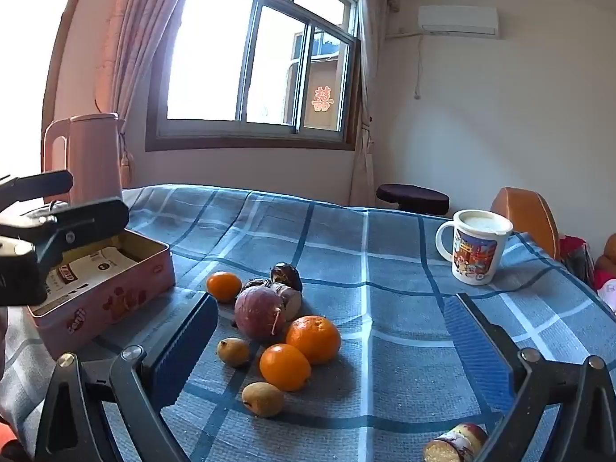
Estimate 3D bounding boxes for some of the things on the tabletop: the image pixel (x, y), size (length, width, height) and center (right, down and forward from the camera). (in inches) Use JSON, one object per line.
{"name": "small brown fruit", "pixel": [263, 399], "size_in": [1.0, 0.8, 0.9], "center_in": [-1.3, 4.8, 6.5]}
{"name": "small brown fruit", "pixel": [234, 352], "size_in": [1.0, 0.6, 0.8], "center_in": [-2.5, 4.1, 8.2]}

